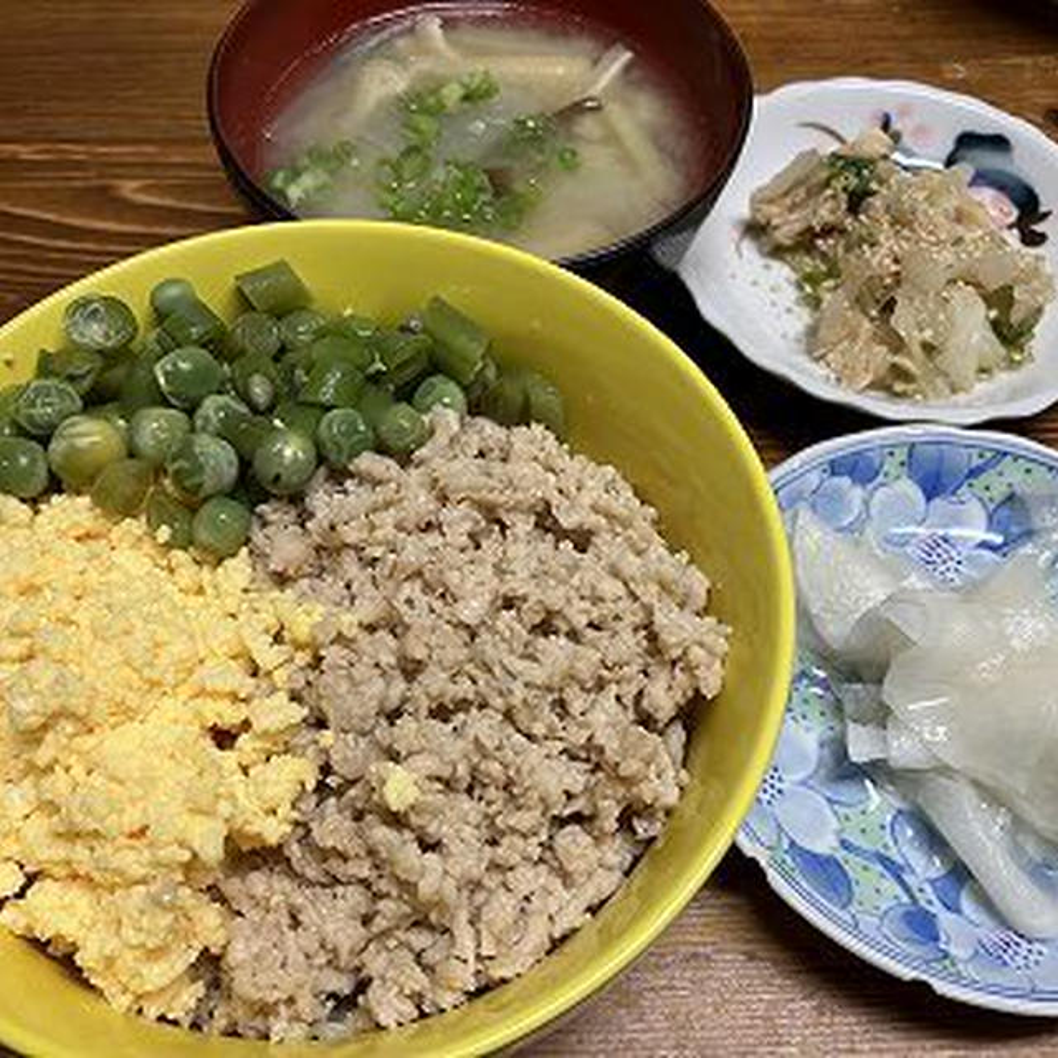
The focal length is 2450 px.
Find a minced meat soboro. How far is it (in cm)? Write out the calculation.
Pixel: (467, 724)
Endpoints: (343, 1032), (571, 457)
Size in pixels = √((571 − 343)² + (1032 − 457)²) = 619 px
Physical size ≈ 10.7 cm
Distance = focal length × physical size ÷ size in pixels = 2450 × 10.7 ÷ 619 = 42.4 cm
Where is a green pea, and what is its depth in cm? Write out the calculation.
Pixel: (83, 450)
Endpoints: (55, 473), (113, 424)
Size in pixels = √((113 − 55)² + (473 − 424)²) = 76 px
Physical size ≈ 1.4 cm
Distance = focal length × physical size ÷ size in pixels = 2450 × 1.4 ÷ 76 = 45.1 cm
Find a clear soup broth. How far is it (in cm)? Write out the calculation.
Pixel: (485, 134)
Endpoints: (273, 124), (690, 144)
Size in pixels = √((690 − 273)² + (144 − 124)²) = 417 px
Physical size ≈ 10.0 cm
Distance = focal length × physical size ÷ size in pixels = 2450 × 10.0 ÷ 417 = 58.8 cm
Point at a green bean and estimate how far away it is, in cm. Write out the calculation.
Pixel: (455, 341)
Endpoints: (432, 298), (473, 379)
Size in pixels = √((473 − 432)² + (379 − 298)²) = 91 px
Physical size ≈ 1.7 cm
Distance = focal length × physical size ÷ size in pixels = 2450 × 1.7 ÷ 91 = 45.8 cm
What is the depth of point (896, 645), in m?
0.51
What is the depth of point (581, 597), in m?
0.43
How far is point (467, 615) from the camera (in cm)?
42.7
